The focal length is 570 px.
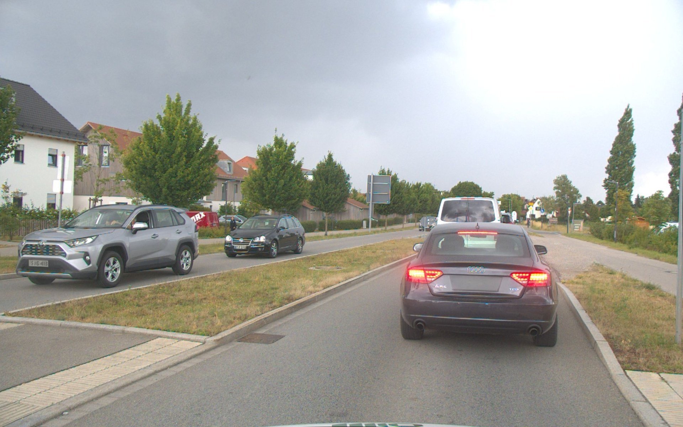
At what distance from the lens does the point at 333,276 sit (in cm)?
1298

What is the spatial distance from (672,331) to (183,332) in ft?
19.9

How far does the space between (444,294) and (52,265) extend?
27.0 ft

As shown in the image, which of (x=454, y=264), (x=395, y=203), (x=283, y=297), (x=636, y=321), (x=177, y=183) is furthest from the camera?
(x=395, y=203)

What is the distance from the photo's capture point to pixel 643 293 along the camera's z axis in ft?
36.2

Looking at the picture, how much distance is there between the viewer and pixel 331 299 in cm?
1039

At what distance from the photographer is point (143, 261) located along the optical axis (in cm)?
1252

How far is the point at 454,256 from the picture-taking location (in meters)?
6.27

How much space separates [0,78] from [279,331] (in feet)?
47.0

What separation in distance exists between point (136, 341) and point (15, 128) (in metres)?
13.5

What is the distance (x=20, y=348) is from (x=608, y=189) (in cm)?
7638

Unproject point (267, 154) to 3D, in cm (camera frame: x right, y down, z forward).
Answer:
(-533, -356, 3857)

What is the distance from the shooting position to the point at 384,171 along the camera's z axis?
241 ft

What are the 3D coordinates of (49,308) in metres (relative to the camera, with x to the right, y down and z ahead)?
(-4.27, 1.35, 8.23)

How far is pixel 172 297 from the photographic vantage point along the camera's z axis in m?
9.52

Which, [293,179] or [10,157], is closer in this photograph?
[10,157]

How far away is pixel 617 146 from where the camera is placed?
7227 centimetres

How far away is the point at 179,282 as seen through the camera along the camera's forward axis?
455 inches

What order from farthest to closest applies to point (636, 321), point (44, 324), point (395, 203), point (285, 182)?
point (395, 203) → point (285, 182) → point (636, 321) → point (44, 324)

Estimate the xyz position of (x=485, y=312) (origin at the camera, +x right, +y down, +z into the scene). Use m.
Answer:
(1.44, 1.02, 5.99)

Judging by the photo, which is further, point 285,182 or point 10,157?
point 285,182

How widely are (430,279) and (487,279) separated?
606mm

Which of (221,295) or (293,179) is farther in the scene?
(293,179)
